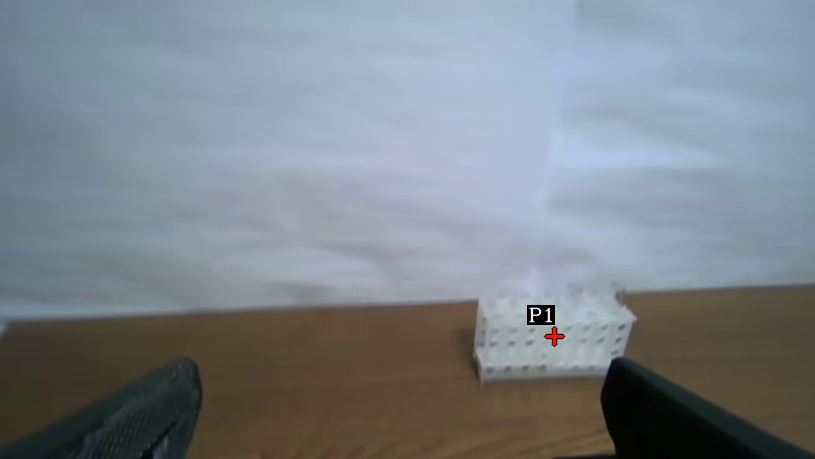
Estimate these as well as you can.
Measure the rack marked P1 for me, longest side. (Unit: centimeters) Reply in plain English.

18.8 cm or so.

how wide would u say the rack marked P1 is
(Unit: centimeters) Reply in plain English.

10.5 cm

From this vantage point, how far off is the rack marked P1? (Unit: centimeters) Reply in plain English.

49.2 cm, roughly.

